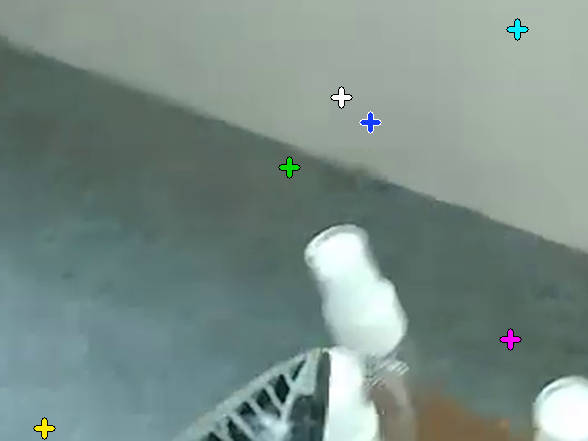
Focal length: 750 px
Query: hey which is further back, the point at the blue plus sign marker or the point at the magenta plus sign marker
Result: The point at the blue plus sign marker is farther.
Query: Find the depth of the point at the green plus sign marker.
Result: Depth: 47.5 centimeters.
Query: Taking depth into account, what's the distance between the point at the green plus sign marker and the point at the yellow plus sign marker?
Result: Around 20.5 centimeters.
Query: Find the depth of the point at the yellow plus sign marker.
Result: Approximately 35.1 centimeters.
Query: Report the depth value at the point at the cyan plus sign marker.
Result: Estimated at 35.3 centimeters.
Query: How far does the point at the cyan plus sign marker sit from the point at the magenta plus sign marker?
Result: That's roughly 15.4 centimeters.
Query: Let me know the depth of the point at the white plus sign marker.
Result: That's 44.5 centimeters.
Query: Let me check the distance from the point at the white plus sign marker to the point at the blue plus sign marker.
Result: Around 2.2 centimeters.
